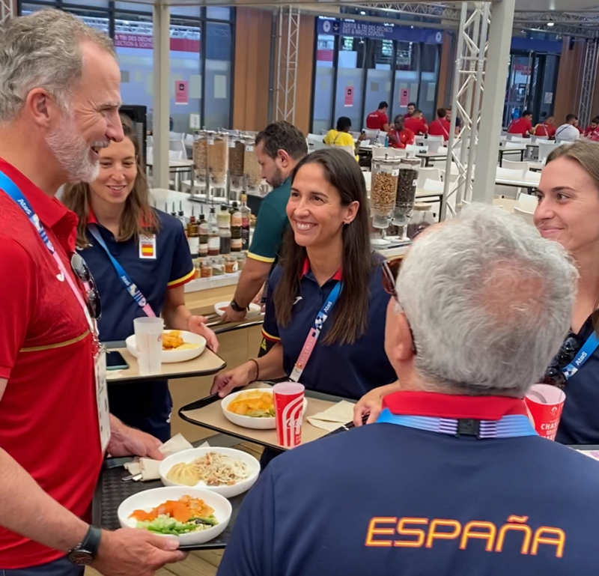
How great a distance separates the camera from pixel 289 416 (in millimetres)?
1771

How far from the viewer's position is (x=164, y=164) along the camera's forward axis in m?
5.09

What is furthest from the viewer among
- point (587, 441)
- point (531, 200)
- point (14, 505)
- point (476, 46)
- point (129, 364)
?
point (531, 200)

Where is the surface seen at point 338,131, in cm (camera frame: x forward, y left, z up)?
(1124, -60, 239)

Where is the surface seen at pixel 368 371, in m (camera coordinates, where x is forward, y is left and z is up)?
(2.21, -0.21, -0.25)

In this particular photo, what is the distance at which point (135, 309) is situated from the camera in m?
2.48

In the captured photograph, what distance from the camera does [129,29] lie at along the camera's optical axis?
14305mm

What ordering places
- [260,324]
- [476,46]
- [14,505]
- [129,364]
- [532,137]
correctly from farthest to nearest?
[532,137] > [476,46] > [260,324] > [129,364] > [14,505]

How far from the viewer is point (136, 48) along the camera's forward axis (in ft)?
47.7

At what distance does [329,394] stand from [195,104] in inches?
571

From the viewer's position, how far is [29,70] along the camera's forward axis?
1327mm

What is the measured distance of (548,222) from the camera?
2.04 m

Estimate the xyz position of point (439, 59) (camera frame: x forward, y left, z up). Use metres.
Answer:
(21.11, -4.00, 6.54)

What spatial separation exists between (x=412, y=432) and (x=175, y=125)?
15495 mm

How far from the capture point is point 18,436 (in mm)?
1365

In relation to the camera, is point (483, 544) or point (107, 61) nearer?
point (483, 544)

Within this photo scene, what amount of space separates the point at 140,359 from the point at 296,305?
0.50 m

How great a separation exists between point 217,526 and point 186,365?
887 mm

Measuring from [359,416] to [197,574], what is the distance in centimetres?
157

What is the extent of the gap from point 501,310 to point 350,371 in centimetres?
132

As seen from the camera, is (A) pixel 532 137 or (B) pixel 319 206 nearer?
(B) pixel 319 206

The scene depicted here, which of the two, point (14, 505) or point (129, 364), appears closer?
point (14, 505)

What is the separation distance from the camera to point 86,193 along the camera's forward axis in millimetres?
2475
